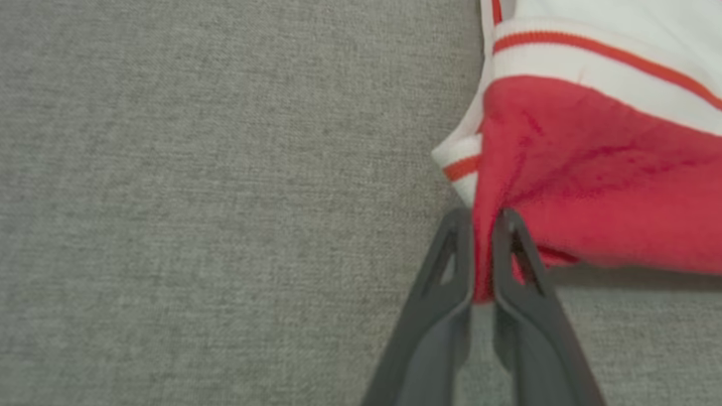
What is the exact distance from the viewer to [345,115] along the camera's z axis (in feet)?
0.518

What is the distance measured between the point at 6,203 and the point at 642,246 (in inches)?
6.55

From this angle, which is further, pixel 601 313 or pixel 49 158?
pixel 49 158

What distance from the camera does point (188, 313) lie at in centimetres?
12.8

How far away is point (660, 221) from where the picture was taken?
12.0cm

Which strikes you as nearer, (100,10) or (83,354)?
(83,354)

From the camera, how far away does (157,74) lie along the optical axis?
0.539ft

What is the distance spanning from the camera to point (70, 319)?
5.00 inches

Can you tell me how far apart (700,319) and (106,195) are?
171 mm

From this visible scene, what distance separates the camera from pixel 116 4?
0.592ft

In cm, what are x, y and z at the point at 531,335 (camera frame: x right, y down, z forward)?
(2.6, 2.0, 7.1)

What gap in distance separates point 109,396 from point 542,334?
9.8 centimetres

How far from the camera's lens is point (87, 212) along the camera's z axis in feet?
0.461

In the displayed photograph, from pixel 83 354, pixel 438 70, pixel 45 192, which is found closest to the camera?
pixel 83 354

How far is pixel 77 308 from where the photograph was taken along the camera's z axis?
128 millimetres

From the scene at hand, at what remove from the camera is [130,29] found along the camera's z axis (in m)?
0.174

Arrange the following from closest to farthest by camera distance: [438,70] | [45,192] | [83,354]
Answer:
[83,354] < [45,192] < [438,70]

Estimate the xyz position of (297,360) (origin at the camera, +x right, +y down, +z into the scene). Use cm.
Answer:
(-1.5, 3.8, 12.2)

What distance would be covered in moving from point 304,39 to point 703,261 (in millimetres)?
148

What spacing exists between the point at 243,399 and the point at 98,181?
0.072 meters

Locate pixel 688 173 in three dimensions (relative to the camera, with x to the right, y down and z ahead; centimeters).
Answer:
(9.4, -0.9, 12.4)

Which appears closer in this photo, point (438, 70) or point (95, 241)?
point (95, 241)
